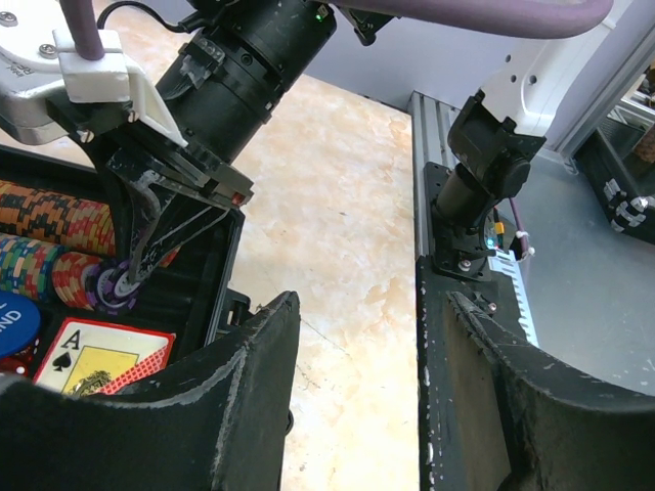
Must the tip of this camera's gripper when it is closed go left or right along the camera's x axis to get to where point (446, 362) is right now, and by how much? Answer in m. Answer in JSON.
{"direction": "right", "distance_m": 0.092}

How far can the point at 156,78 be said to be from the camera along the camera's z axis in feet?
1.78

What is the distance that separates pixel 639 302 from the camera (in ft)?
1.74

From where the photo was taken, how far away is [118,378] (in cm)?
27.3

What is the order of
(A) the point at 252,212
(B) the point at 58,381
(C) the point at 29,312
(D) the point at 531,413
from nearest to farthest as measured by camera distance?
(D) the point at 531,413, (B) the point at 58,381, (C) the point at 29,312, (A) the point at 252,212

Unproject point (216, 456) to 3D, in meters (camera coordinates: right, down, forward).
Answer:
(-0.017, 0.033, 0.072)

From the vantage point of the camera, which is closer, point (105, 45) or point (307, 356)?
point (105, 45)

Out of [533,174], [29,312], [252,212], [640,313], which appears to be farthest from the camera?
[533,174]

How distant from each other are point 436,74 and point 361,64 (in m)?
0.13

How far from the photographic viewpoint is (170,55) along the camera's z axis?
1.933 ft

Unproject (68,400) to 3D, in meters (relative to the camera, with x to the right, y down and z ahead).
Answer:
(-0.024, 0.014, 0.043)

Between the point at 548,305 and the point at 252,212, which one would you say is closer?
the point at 252,212

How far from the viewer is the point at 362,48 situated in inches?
27.95

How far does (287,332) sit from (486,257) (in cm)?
40.7

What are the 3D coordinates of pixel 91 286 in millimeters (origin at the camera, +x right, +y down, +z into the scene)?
(-152, 27, 300)

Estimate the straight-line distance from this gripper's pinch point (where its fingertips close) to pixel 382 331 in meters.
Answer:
0.25

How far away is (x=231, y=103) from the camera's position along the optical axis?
0.24 m

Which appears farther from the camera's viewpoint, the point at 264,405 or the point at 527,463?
the point at 264,405

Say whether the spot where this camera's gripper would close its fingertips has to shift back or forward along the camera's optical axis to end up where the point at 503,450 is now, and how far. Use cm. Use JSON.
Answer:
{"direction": "back", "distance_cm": 6.9}

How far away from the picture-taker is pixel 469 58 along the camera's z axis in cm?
70.2

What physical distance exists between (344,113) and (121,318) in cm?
43.5

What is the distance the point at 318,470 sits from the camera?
297 mm

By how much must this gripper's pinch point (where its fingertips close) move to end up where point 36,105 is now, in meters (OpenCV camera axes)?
(-0.117, -0.069, 0.016)

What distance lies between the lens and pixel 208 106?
239mm

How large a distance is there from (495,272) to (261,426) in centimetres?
43.8

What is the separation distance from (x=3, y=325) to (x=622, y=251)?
0.70 metres

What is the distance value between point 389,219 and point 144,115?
1.111ft
